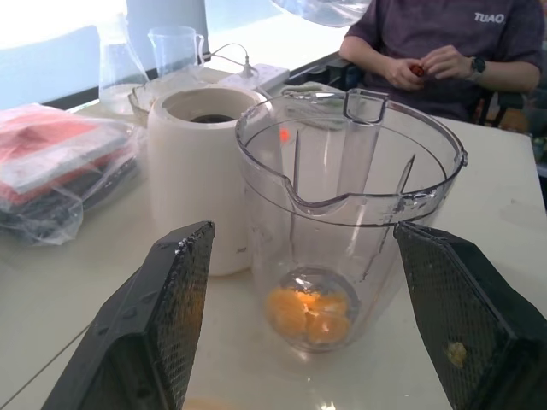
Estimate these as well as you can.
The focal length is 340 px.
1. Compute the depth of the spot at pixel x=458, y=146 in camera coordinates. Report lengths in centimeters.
17.4 cm.
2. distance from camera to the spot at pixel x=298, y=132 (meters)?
0.255 m.
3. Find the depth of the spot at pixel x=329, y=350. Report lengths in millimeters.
273 mm.
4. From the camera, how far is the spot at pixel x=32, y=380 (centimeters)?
25.3 cm.
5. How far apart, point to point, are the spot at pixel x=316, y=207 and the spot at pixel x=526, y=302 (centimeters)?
8.9 cm.
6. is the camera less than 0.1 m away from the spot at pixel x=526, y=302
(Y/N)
Y.
